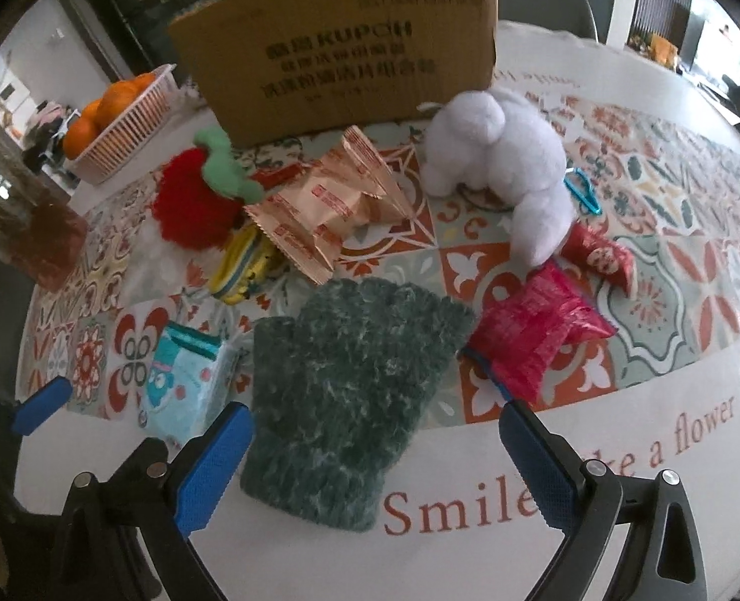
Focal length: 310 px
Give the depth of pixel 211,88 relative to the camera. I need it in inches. ~7.2 inches
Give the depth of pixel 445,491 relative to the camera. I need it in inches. ~5.0 inches
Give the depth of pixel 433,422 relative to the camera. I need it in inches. ~5.6 inches
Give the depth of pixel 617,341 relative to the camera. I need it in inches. ~5.5 inches
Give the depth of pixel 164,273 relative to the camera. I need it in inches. ~8.5 inches
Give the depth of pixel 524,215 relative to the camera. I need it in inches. ~5.6 inches
